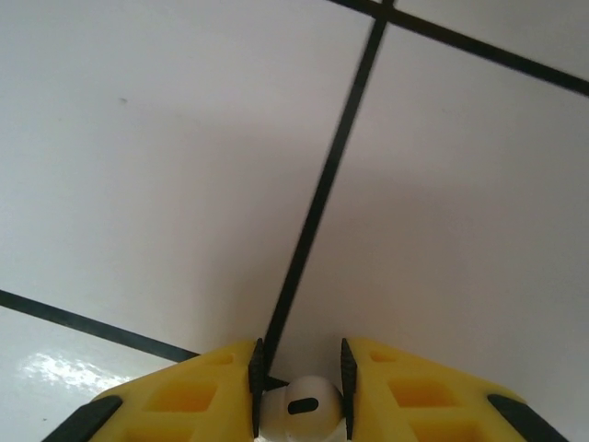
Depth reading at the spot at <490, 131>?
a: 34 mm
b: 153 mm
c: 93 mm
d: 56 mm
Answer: c
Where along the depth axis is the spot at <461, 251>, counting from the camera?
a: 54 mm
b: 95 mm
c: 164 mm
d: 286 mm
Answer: b
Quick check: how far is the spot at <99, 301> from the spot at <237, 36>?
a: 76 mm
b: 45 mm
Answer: a
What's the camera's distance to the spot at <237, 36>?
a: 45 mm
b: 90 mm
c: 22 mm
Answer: b
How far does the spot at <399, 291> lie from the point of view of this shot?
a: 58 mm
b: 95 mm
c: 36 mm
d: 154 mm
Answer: b
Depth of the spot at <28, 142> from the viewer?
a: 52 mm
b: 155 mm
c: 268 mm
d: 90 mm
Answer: d
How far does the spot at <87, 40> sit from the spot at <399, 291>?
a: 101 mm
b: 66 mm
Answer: a
